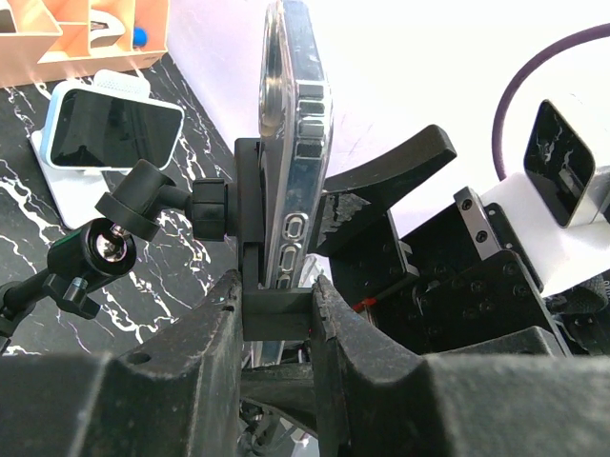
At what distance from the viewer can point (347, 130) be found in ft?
2.295

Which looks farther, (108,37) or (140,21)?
(140,21)

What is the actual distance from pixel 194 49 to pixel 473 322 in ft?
2.272

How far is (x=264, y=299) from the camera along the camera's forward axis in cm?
13.1

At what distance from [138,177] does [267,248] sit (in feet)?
0.264

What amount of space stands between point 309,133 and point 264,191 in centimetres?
6.0

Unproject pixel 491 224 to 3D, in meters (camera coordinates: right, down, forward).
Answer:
(0.083, -0.002, 0.189)

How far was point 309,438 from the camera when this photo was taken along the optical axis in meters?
0.588

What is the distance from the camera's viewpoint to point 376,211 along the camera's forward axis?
0.224m

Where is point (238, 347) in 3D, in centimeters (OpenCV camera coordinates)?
(-1.9, 3.3, 11.4)

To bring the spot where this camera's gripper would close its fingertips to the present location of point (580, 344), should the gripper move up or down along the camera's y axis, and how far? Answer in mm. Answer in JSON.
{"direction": "down", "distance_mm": 39}

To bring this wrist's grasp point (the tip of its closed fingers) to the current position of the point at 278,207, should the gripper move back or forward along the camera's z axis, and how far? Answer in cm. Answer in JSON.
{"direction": "back", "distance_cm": 4.3}

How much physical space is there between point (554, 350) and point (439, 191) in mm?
592

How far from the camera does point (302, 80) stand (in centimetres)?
9.3

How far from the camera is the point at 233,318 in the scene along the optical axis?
0.101m

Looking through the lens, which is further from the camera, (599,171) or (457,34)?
(457,34)

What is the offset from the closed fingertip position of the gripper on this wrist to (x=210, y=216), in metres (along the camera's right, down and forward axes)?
(-0.028, -0.024, 0.014)

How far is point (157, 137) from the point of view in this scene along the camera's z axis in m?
0.429

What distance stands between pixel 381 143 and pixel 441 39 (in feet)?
0.570

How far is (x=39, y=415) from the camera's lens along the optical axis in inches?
1.17

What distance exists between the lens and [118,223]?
0.544 feet

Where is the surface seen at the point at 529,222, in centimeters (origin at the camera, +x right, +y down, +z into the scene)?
(9.4, -0.3, 17.7)

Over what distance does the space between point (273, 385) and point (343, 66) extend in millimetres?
601

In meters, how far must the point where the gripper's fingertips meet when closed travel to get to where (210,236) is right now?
0.036

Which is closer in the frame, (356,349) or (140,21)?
(356,349)

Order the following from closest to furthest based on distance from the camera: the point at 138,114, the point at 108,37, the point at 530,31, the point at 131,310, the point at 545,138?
the point at 545,138
the point at 138,114
the point at 131,310
the point at 108,37
the point at 530,31

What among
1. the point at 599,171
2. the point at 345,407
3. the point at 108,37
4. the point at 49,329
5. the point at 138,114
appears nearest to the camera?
the point at 345,407
